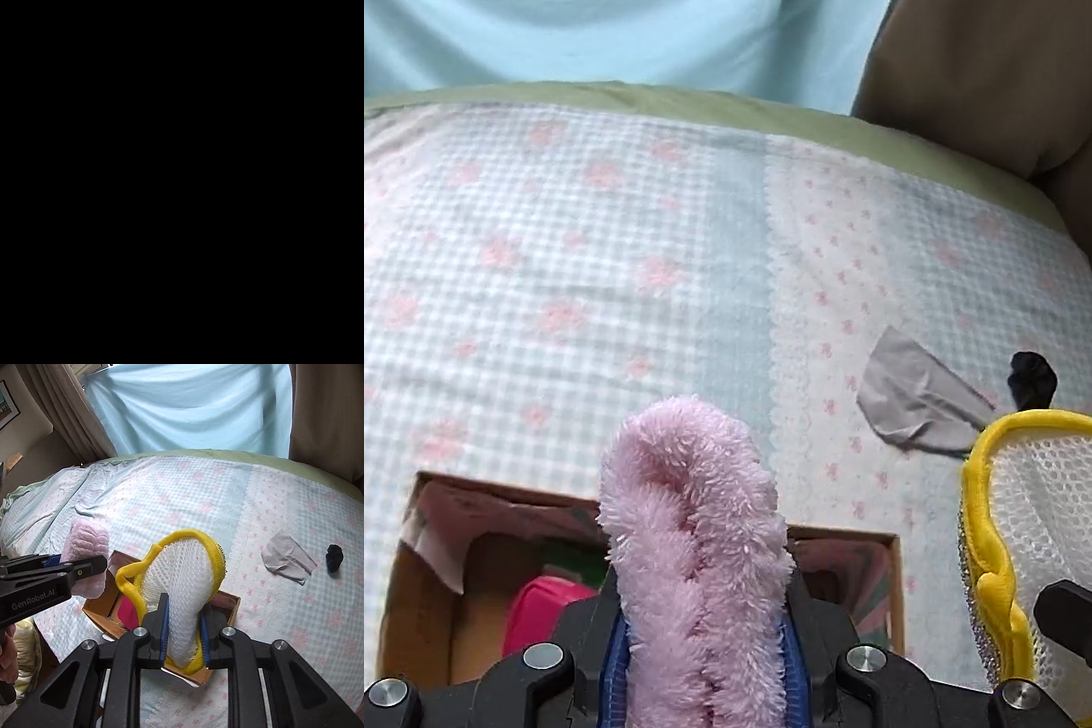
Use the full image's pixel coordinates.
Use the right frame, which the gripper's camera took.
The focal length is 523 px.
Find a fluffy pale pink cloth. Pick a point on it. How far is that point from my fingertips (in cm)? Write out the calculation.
Where the fingertips would meet: at (706, 565), depth ≈ 13.1 cm
Fluffy pale pink cloth: at (697, 572), depth ≈ 9.2 cm
Ahead = object depth − fingertip depth = 9.2 − 13.1 = -3.9 cm
Right of the fingertips ≈ -0.1 cm
Down from the fingertips ≈ -0.9 cm
Total distance = √(ahead² + right² + down²) = √((-3.9)² + (-0.1)² + (-0.9)²) = 4.0 cm
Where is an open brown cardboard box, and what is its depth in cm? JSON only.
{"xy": [427, 614], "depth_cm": 29.8}
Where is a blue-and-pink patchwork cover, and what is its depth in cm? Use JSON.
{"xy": [503, 267], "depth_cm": 48.0}
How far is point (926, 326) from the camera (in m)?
0.518
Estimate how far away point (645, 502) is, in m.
0.092
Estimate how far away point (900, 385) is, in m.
0.483
